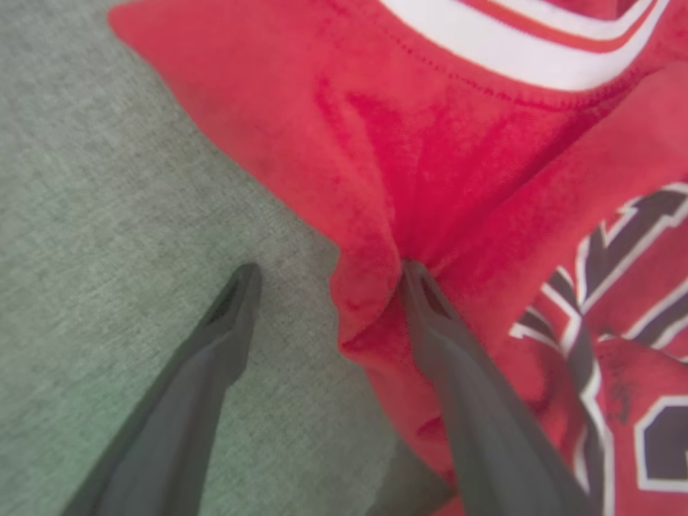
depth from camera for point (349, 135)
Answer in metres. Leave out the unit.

0.090

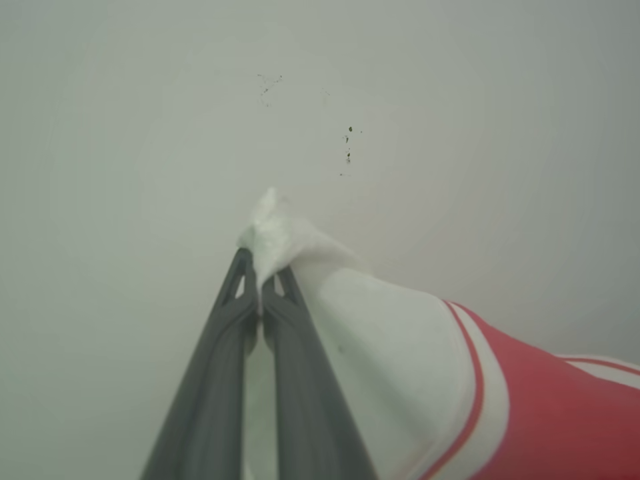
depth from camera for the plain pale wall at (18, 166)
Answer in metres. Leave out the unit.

0.295

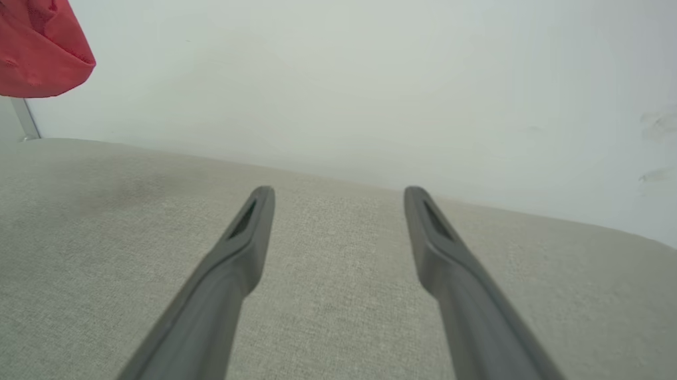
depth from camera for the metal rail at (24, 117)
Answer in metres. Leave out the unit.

0.820

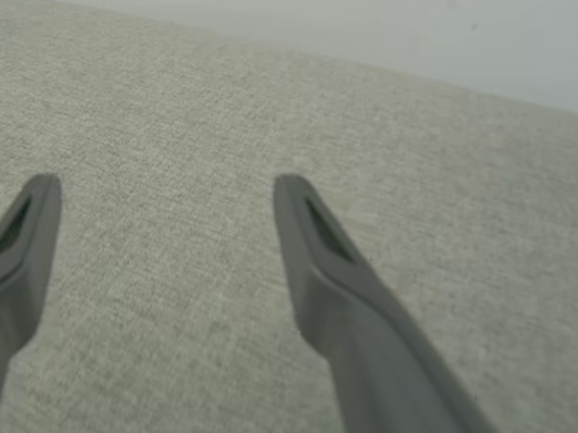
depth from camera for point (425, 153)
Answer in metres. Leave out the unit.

0.224

